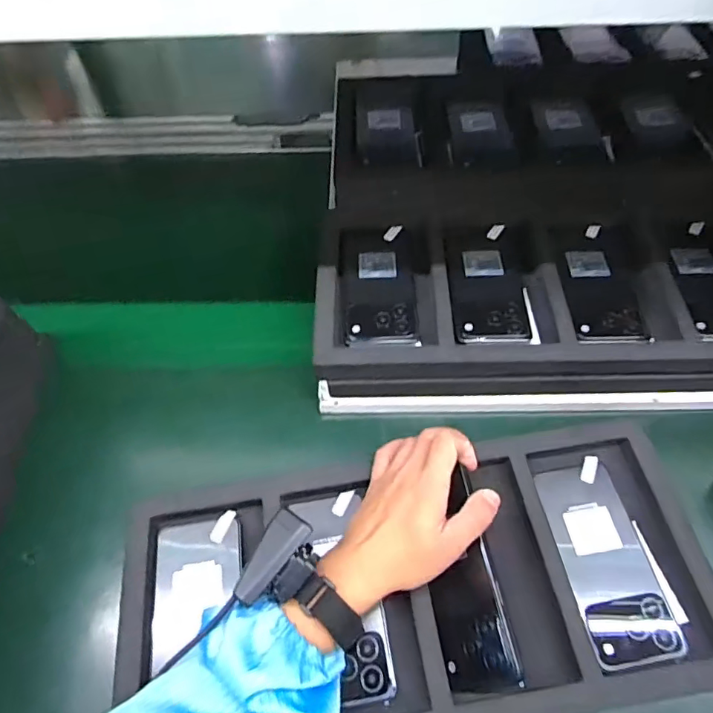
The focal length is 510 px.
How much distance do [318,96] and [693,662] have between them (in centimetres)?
89.7

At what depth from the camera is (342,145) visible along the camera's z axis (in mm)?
608

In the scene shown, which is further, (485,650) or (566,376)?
(566,376)

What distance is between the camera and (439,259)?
0.543 m

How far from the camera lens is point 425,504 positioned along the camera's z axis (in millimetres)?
389

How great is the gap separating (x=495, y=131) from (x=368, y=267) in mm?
247

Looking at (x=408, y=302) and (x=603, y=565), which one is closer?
(x=603, y=565)

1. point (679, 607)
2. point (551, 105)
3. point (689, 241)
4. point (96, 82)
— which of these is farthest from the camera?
point (96, 82)

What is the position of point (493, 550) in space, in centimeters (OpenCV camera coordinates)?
(12.0, 17.1, 44.4)

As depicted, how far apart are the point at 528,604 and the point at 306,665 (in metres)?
0.193

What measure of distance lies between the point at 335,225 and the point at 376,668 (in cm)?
43.7

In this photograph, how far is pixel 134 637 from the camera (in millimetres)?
400

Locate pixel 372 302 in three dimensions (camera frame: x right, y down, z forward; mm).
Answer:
(16, -55, 516)

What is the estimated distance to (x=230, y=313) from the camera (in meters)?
0.589

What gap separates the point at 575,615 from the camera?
0.400 m

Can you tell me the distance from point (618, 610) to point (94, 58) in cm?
123.7

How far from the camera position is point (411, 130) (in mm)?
625

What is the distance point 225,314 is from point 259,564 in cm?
31.5

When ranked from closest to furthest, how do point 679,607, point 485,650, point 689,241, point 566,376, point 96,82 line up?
point 485,650 → point 679,607 → point 566,376 → point 689,241 → point 96,82

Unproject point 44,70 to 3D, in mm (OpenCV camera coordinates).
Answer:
(-795, -728, 1289)

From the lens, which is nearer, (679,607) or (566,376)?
(679,607)

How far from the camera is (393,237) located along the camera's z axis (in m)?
0.572

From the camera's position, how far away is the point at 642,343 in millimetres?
475
